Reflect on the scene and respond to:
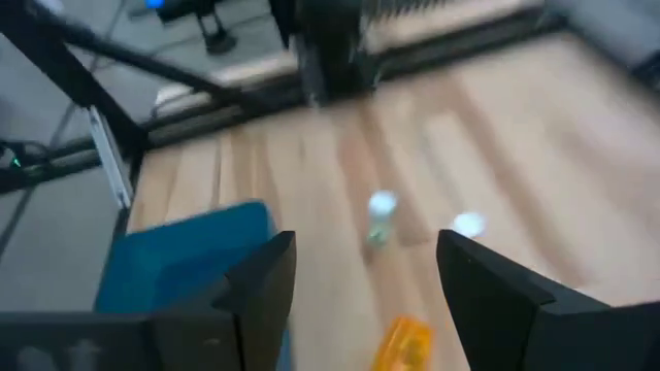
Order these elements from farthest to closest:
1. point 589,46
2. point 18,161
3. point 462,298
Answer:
1. point 18,161
2. point 589,46
3. point 462,298

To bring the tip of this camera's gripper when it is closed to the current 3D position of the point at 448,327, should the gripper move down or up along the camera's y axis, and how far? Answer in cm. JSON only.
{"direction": "down", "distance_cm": 11.5}

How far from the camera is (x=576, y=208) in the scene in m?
0.35

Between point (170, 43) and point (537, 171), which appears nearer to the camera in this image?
point (537, 171)

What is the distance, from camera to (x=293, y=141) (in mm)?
506

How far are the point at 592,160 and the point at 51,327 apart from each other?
0.48m

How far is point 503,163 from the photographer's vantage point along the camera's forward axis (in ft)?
1.32

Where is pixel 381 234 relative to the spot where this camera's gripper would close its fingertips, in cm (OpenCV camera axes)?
(4.5, 3.6, 27.3)

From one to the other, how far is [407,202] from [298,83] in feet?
0.92

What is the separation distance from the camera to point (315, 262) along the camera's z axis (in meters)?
0.38

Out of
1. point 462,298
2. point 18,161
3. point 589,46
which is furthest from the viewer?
point 18,161

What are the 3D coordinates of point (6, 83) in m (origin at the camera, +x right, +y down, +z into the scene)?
(-2.411, -0.761, 2.448)

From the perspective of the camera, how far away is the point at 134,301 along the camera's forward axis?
38.6cm

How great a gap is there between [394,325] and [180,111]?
480mm

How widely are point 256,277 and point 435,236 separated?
0.33m

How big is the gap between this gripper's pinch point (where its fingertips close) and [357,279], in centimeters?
26.5

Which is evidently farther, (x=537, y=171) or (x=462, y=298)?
(x=537, y=171)

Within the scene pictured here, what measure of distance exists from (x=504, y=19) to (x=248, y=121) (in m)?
0.45

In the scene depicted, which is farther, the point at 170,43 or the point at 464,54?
the point at 170,43

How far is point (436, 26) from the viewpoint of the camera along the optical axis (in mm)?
585

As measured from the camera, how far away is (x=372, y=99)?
0.52 m

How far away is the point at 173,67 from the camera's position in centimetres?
46.0

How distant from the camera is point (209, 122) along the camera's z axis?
55.1 cm

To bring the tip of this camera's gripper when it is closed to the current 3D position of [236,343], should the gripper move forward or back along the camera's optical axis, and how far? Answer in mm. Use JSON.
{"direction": "back", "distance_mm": 51}

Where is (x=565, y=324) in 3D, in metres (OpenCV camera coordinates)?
(0.038, 0.022, 0.054)

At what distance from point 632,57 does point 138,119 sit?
2.445 feet

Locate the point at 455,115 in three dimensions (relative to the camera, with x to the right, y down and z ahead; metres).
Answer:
(0.172, -0.099, 0.463)
